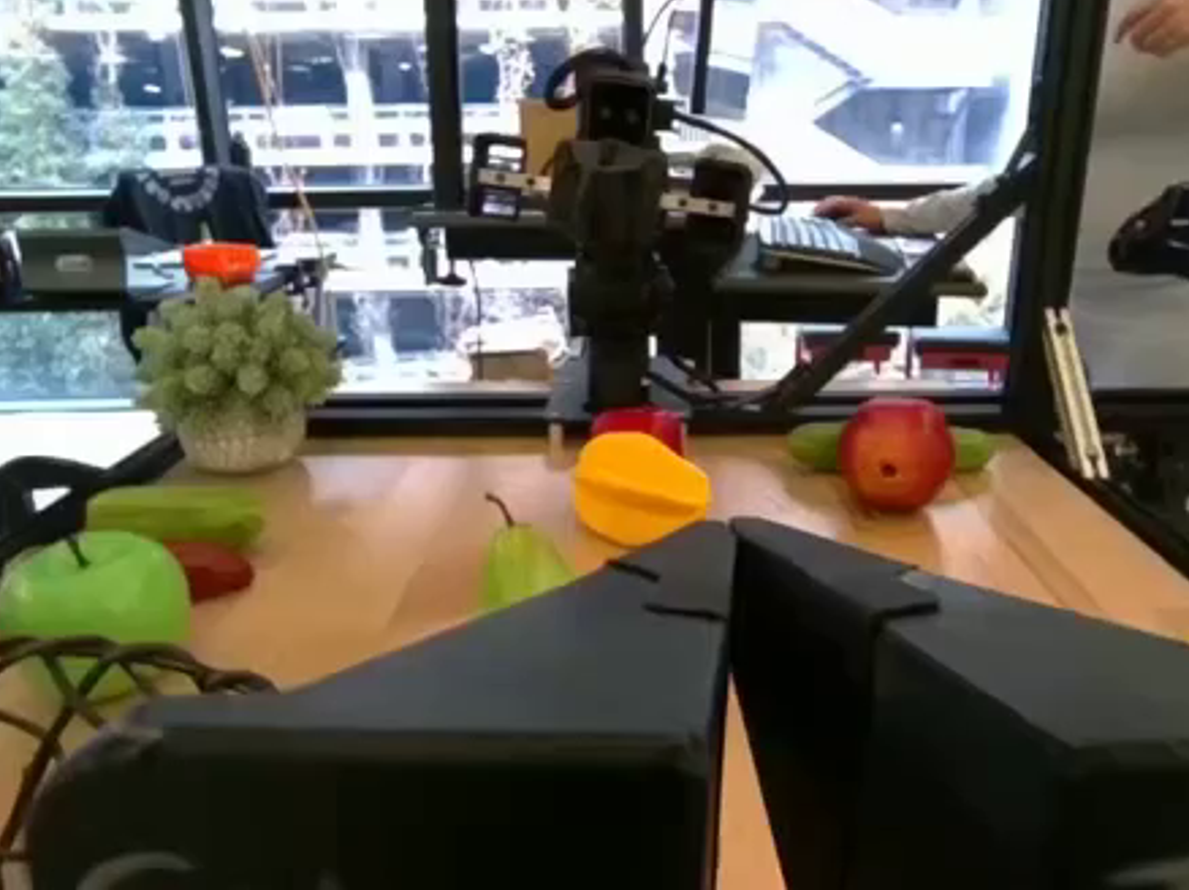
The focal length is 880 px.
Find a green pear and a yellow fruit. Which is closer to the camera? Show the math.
Green pear: pixel (527, 568), depth ≈ 41.6 cm
Yellow fruit: pixel (644, 492), depth ≈ 60.6 cm
Compare the depths: 41.6 < 60.6
Closer to the camera: green pear
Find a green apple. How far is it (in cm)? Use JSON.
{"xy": [93, 587], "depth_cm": 42.6}
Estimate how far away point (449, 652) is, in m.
0.064
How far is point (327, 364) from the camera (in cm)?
74.2
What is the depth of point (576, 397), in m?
0.855
